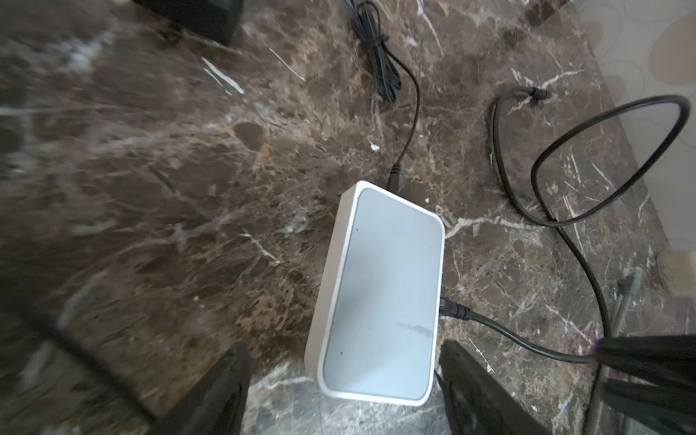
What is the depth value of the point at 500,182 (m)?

0.238 m from the camera.

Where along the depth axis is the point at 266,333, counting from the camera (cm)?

The depth is 12.5 cm.

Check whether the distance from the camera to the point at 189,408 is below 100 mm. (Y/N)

Y.

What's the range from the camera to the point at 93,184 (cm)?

It's roughly 10.7 cm from the lens.

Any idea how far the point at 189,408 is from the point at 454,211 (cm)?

Around 19.8 cm.

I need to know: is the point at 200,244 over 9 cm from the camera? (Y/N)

Y.

